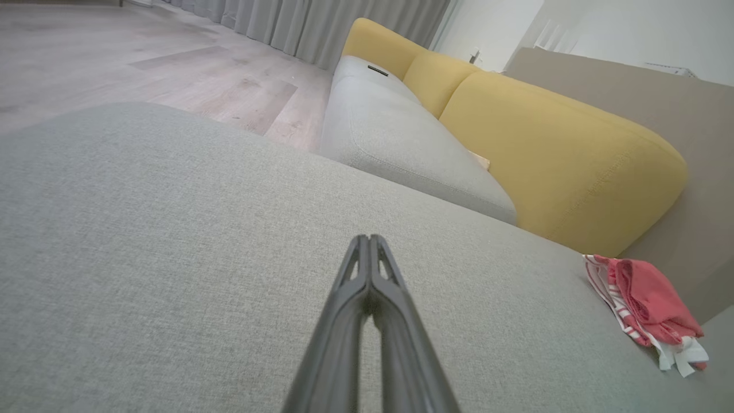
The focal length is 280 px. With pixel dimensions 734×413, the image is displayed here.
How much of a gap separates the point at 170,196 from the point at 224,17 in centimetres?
387.8

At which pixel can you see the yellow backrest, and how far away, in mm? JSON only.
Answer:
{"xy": [562, 167], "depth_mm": 794}

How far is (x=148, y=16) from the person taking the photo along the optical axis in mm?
2155

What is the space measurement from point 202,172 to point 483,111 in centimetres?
129.0

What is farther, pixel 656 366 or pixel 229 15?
pixel 229 15

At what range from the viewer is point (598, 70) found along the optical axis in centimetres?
112.2

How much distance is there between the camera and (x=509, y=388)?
8.92 inches

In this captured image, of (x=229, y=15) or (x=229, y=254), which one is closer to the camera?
(x=229, y=254)

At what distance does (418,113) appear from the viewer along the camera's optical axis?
47.75 inches

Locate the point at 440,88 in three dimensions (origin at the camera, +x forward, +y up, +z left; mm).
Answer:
(1787, 842, -471)

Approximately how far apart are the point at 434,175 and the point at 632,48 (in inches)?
56.82

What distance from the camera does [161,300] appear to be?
17.1cm

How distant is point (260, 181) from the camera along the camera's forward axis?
0.312 m

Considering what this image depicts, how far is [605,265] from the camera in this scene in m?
0.433

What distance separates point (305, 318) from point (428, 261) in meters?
0.159

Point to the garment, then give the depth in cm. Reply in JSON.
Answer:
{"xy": [645, 298], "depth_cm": 39.0}

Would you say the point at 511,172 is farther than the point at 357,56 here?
No

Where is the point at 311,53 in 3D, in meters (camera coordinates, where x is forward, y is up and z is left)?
(3.354, 2.003, 0.663)

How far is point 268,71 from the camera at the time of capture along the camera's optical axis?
224.3cm
